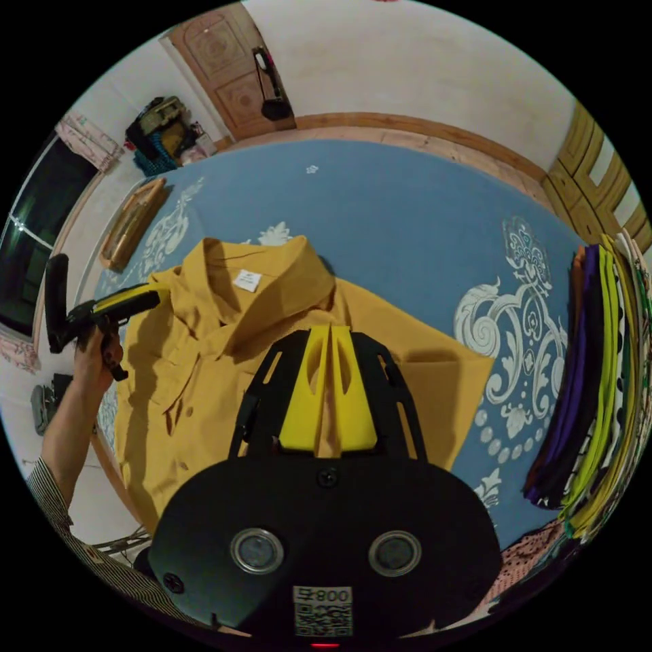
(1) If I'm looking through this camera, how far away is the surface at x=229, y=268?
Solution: 326 mm
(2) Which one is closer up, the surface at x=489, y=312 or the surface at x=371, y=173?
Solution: the surface at x=489, y=312
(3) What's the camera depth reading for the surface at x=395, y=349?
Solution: 242 mm
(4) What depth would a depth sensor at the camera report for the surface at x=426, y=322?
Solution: 249 mm
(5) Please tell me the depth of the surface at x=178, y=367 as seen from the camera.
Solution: 297 mm
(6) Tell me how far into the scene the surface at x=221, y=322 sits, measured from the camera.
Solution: 281 mm
